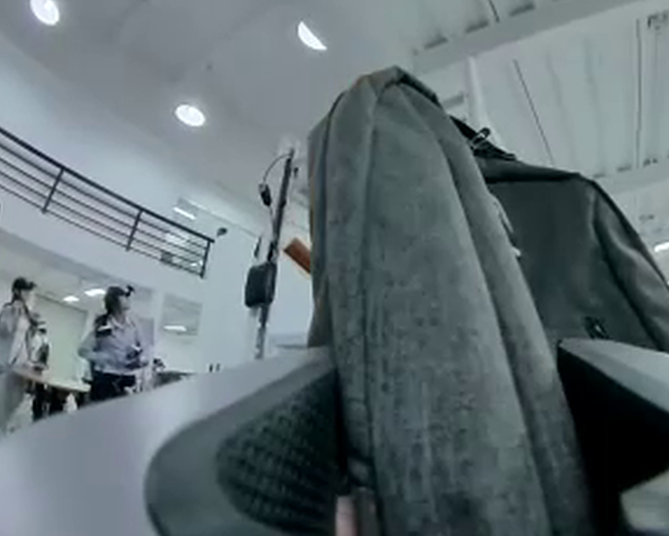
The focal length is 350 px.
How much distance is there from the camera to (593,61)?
128.5 cm

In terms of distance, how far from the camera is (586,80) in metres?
1.42

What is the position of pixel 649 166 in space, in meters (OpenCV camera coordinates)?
(2.508, -0.727, 2.007)

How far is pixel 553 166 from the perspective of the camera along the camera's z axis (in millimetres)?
2292

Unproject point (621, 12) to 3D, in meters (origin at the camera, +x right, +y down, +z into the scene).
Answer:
(1.116, -1.028, 0.855)

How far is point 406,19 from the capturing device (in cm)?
133.4

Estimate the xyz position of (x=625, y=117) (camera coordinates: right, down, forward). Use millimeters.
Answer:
(1865, -934, 1615)

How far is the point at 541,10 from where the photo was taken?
1071mm

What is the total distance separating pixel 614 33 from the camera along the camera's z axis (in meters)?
1.08

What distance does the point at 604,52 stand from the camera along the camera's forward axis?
120.4 centimetres

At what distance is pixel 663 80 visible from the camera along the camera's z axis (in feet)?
4.07

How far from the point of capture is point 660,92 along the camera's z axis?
132.3cm
